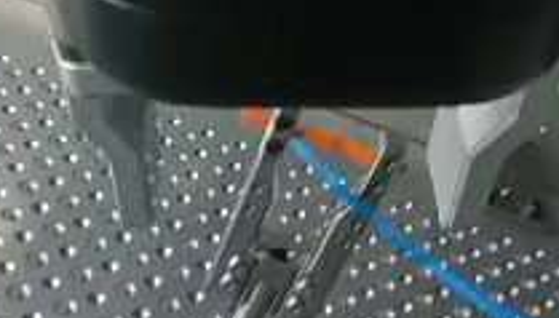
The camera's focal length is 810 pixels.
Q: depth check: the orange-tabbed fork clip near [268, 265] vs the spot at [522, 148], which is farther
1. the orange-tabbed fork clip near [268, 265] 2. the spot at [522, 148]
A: 2.
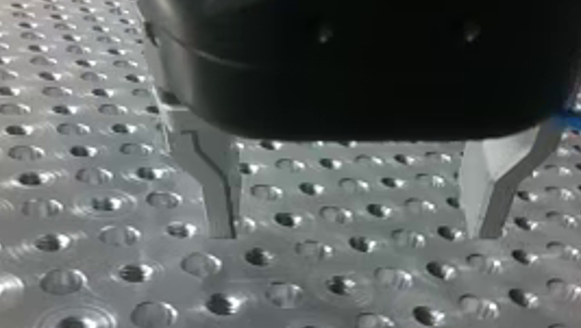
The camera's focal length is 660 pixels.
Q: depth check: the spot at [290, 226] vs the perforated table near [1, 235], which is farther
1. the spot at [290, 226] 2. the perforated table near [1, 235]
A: 1.
